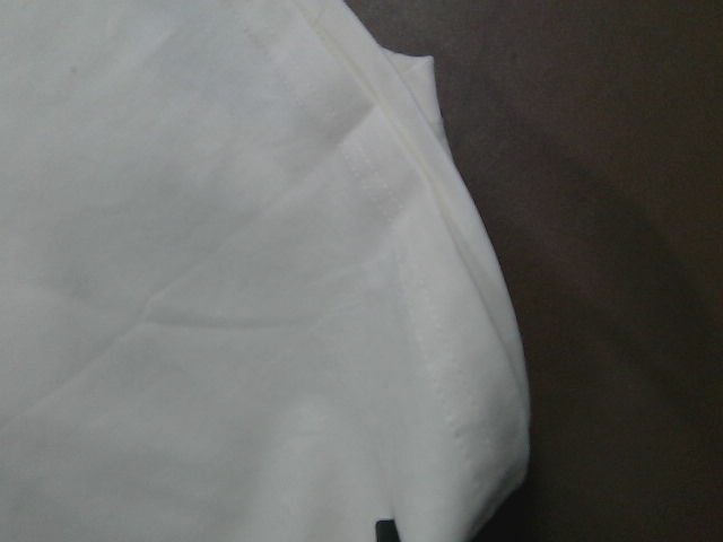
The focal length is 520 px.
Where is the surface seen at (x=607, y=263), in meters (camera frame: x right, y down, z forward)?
(0.081, -0.002, 0.174)

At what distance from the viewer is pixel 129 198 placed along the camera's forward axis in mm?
190

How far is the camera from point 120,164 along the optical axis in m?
0.19

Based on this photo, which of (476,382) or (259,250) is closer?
(476,382)

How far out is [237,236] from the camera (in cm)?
18.5

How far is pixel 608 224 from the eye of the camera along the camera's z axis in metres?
0.17

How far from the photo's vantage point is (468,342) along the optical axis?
0.15 metres

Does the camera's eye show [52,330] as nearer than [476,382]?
No

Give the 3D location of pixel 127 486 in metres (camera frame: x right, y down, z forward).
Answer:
(-0.082, 0.076, 0.182)

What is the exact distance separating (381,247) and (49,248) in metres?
0.12

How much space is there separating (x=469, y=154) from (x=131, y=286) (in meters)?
0.13

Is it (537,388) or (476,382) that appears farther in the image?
(537,388)

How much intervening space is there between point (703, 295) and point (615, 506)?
0.07 metres

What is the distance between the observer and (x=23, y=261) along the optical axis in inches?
7.52

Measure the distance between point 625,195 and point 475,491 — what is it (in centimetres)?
10.8

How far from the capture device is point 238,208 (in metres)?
0.19

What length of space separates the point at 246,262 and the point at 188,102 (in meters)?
0.06

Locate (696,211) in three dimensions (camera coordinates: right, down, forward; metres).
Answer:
(0.110, -0.019, 0.172)

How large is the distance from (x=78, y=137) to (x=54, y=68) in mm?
28

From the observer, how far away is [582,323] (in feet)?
0.57

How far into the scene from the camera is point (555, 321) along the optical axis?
0.17 meters
